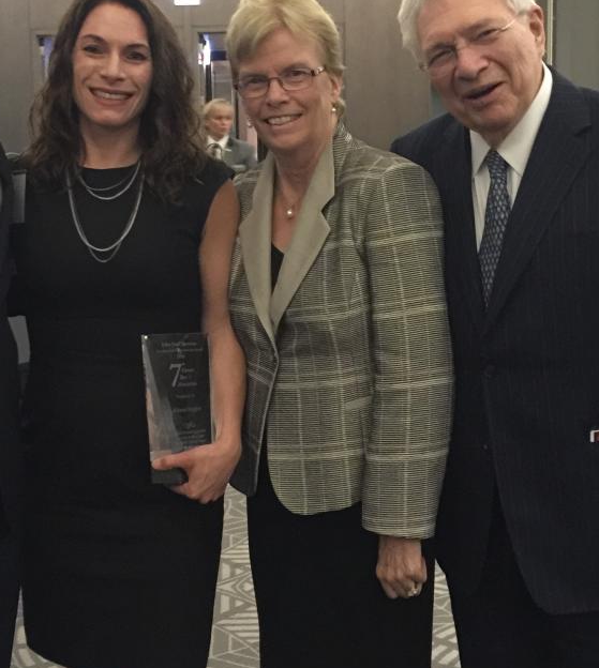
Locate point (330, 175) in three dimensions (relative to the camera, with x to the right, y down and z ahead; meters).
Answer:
(0.05, -0.27, 1.85)

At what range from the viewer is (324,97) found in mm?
1867

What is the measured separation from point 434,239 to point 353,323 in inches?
7.7

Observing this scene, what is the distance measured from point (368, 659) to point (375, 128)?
785cm

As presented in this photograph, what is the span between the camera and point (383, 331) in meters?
1.79

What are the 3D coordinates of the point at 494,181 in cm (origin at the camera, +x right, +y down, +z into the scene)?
(32, -25, 179)

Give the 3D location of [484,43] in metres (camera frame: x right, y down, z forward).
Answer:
(0.30, -0.47, 1.74)

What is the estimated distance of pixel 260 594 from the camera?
1992 millimetres

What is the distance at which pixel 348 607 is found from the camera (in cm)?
191

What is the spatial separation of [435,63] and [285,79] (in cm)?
25

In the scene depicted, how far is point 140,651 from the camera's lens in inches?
77.2

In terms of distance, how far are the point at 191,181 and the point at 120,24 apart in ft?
1.00

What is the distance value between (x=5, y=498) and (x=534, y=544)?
0.92 m

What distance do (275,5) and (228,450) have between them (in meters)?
0.77

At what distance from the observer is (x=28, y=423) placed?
6.58 feet

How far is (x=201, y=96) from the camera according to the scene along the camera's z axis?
204 cm

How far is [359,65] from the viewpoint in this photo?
922 cm

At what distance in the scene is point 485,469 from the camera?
178 cm
